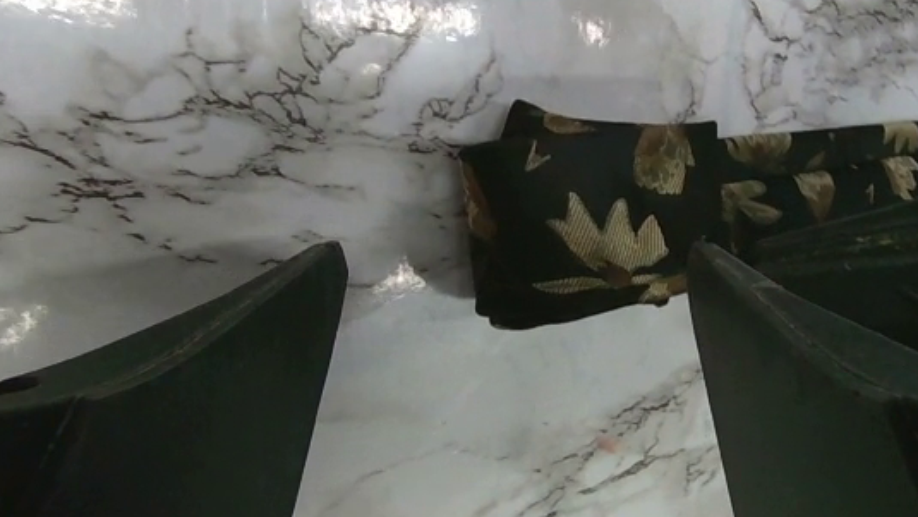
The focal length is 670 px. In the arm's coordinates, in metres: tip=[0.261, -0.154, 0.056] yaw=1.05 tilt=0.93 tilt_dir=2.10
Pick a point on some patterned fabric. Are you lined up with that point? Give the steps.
Patterned fabric: at (587, 210)
Spot straight below the gripper: (473, 245)
Error right in the image ≈ 0.021 m
Error up in the image ≈ 0.009 m
Image right, in the arm's axes = (cos(yaw), sin(yaw)) = (cos(1.05), sin(1.05)) = (0.498, 0.867)
Image up, in the arm's axes = (-sin(yaw), cos(yaw)) = (-0.867, 0.498)
Move = error right × image right + error up × image up = 0.021 × (0.498, 0.867) + 0.009 × (-0.867, 0.498) = (0.003, 0.023) m
Target = tip + move = (0.261, -0.154) + (0.003, 0.023) = (0.264, -0.131) m
Length of the move = √(0.003² + 0.023²) = 0.023 m
Lined up (within 0.02 m)? 0.023 ≥ 0.02, so no
